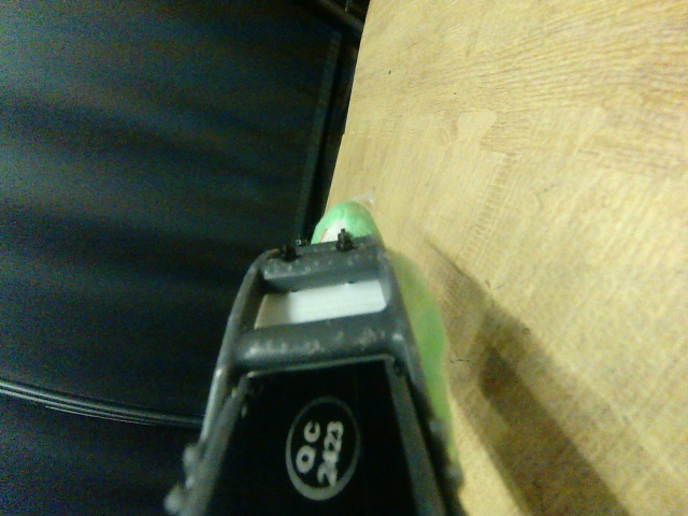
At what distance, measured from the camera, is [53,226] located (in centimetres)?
48.5

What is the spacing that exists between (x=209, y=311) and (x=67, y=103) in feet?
1.147

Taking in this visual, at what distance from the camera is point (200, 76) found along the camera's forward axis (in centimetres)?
48.8

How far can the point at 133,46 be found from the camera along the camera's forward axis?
46.6 cm

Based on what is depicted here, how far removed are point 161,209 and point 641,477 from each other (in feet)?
1.750

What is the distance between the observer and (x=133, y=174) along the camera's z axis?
1.607ft

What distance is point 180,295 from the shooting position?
52.6 centimetres

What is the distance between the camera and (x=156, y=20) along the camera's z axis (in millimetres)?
466

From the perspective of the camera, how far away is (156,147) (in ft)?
1.609

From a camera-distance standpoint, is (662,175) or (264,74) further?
(264,74)

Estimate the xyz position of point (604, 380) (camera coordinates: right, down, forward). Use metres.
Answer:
(0.083, 0.041, 0.096)

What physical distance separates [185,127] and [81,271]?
257 mm

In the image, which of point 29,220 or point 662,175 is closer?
point 662,175

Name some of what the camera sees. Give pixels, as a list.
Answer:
- green toy (423, 321)

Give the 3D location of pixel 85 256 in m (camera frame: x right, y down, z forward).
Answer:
(-0.332, 0.026, 0.497)

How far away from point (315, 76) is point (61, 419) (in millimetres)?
661

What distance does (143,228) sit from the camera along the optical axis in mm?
502

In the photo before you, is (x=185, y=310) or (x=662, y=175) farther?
(x=185, y=310)
